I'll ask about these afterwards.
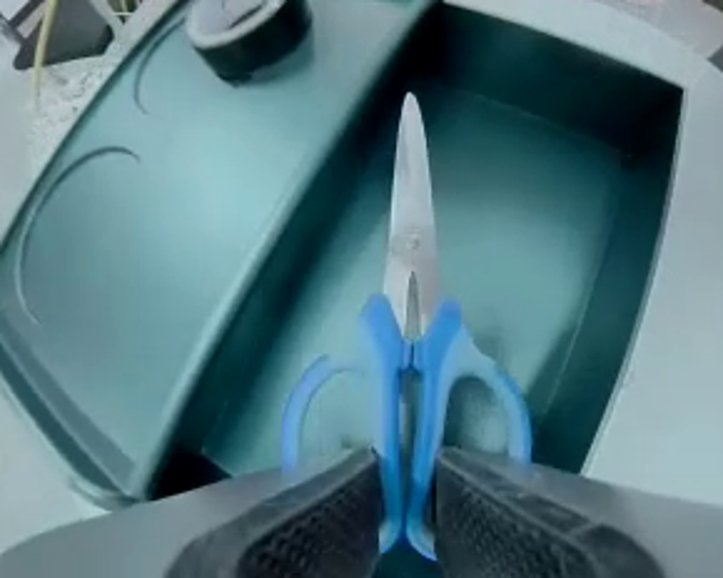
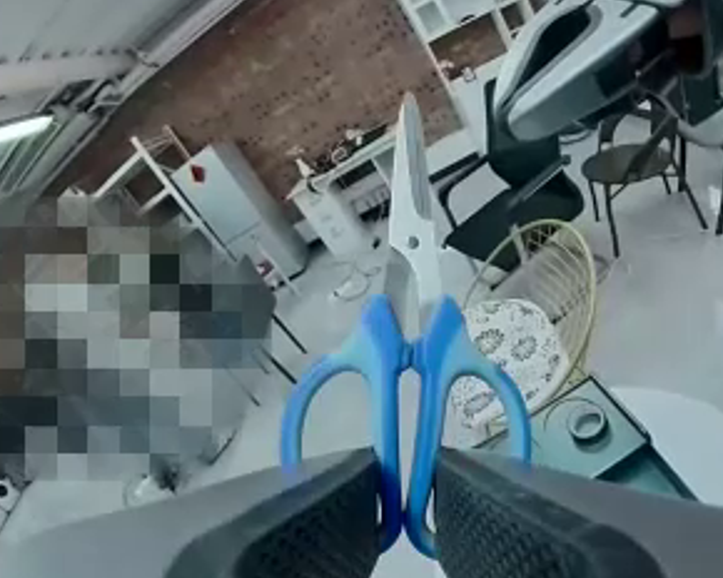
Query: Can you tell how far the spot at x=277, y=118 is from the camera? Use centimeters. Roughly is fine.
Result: Approx. 386 centimetres
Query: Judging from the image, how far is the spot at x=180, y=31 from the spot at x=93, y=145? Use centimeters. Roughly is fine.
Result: Approx. 200 centimetres
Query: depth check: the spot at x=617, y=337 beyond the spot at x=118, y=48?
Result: No
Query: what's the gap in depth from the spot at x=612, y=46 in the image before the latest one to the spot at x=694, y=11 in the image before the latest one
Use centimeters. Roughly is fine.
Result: Approx. 77 centimetres
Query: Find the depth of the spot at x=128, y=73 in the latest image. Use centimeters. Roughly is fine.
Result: Approx. 350 centimetres
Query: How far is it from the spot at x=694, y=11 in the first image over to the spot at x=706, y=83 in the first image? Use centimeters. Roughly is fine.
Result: Approx. 169 centimetres
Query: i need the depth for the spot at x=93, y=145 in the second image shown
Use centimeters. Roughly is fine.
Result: Approx. 401 centimetres
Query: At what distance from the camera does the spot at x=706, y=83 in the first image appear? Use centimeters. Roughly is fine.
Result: Approx. 17 centimetres
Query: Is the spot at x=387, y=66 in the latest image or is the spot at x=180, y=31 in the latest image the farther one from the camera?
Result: The spot at x=387, y=66 in the latest image
